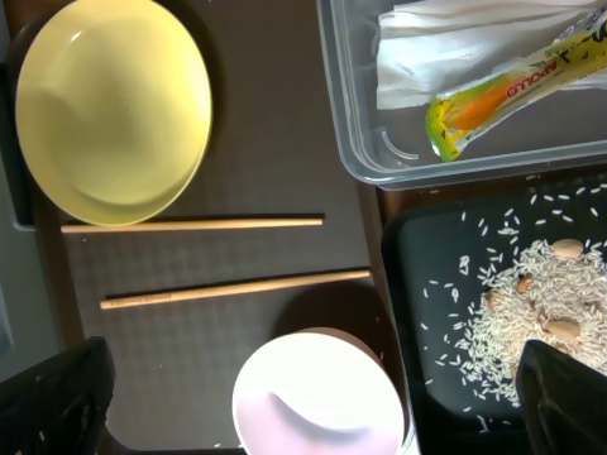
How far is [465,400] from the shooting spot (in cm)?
29.9

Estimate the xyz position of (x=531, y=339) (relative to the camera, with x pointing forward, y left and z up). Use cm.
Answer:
(28.2, -15.9, -7.8)

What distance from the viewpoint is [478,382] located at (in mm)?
295

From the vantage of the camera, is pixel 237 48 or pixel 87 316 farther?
pixel 87 316

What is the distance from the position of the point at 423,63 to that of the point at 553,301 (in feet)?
0.60

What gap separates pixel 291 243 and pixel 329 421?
143 millimetres

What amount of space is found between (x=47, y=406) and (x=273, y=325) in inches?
10.37

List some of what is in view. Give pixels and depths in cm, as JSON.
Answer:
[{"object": "rice", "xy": [554, 303], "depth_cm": 27.6}, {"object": "wrapper", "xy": [529, 76], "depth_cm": 24.3}, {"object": "napkin", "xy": [440, 39], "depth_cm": 25.5}, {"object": "tub", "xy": [352, 127], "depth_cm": 21.1}, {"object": "black tray", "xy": [428, 254], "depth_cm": 29.7}]

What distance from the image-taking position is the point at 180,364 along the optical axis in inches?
14.04

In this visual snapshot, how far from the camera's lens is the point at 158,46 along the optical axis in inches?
13.10

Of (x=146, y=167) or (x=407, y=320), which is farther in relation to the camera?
(x=146, y=167)

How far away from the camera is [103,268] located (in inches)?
14.44

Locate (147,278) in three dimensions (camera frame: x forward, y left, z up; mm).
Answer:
(357, 135, -44)

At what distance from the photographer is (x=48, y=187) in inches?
14.02

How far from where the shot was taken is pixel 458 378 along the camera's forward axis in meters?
0.30

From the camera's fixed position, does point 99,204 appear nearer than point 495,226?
No

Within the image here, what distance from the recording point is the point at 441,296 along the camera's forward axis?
0.973 ft

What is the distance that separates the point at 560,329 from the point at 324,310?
0.543 ft
